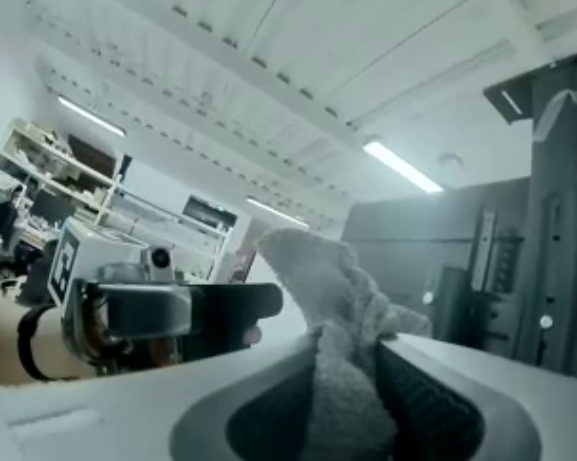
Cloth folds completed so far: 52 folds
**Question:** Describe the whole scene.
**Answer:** The view looks up at a tilted angle in an indoor workspace with a pale ceiling and cluttered shelves on the left. A fuzzy grey cloth is held in the jaws in the foreground. Dark equipment stands on the right, and a device with a black-and-white marker is on the left.

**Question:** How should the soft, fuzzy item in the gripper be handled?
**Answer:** Keep a gentle but firm grip on it and move slowly so it doesn't slip or snag.

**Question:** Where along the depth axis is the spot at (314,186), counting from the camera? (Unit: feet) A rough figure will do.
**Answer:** ~14 feet.

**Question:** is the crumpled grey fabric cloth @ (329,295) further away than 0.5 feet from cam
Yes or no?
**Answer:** No.

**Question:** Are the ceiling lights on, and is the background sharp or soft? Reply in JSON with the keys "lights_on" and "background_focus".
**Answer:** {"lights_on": true, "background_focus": "soft"}

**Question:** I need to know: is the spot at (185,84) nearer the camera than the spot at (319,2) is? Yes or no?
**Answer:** No.

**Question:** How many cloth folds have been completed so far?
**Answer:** 52 folds

